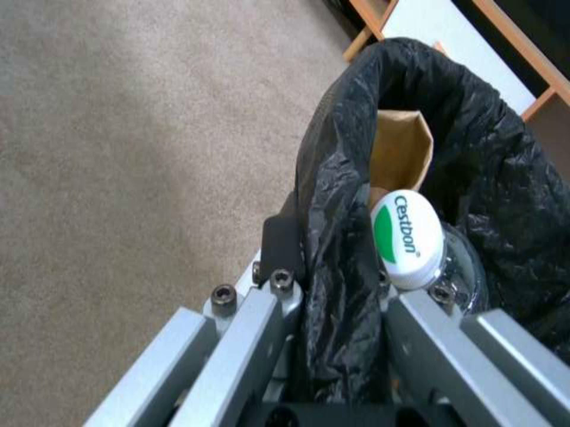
the green-and-white cap at (407, 238) camera depth (centimetres) = 11
farther one between point (569, 218) and point (256, 54) = point (256, 54)
point (366, 145) camera distance (centimetres) = 11
point (148, 375) depth (centimetres) = 6
